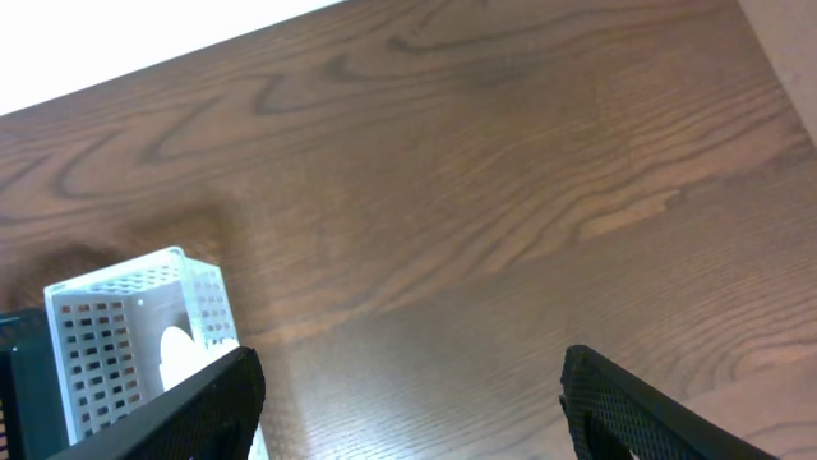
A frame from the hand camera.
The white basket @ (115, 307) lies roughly 442 mm from the fingertips.
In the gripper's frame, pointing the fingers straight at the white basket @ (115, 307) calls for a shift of 298 mm to the left and 177 mm down.
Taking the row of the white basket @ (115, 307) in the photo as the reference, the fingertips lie below it.
